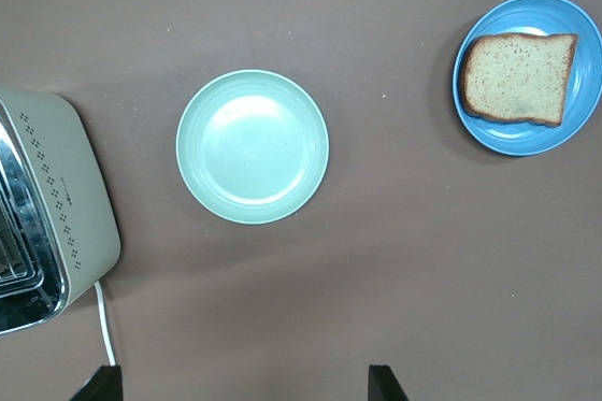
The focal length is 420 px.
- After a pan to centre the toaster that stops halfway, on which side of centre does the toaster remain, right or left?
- left
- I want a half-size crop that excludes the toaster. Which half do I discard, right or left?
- left
